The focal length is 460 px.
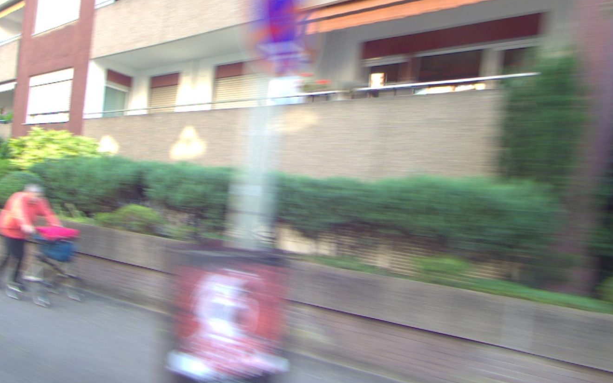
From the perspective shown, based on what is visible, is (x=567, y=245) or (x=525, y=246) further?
(x=567, y=245)

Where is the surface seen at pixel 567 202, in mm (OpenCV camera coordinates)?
(2421, 108, 4559)

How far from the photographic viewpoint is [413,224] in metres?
4.31

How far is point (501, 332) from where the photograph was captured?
389cm

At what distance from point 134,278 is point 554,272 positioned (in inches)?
190

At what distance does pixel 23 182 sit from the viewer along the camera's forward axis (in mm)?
6834

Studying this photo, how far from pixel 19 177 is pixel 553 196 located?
7.31 metres

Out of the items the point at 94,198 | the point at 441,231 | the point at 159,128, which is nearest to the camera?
the point at 441,231

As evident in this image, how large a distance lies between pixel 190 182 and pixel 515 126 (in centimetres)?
366

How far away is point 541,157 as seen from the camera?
15.1 ft

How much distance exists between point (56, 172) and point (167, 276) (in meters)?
3.13

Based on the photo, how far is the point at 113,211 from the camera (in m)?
6.85

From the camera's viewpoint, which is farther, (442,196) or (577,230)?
(577,230)

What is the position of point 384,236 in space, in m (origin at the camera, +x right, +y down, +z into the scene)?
(0.75, 0.43, 4.58)

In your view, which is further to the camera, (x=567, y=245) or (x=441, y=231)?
(x=567, y=245)

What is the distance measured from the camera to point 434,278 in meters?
4.20

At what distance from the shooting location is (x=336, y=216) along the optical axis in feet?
15.6

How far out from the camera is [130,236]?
5849 mm

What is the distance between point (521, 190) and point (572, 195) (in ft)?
1.51

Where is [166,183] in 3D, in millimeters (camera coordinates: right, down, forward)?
(-1853, -111, 5962)

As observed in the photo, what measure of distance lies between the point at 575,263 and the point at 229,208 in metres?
3.60

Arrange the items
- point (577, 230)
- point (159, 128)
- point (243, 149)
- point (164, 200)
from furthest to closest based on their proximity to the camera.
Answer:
1. point (159, 128)
2. point (243, 149)
3. point (164, 200)
4. point (577, 230)

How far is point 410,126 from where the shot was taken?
633 cm
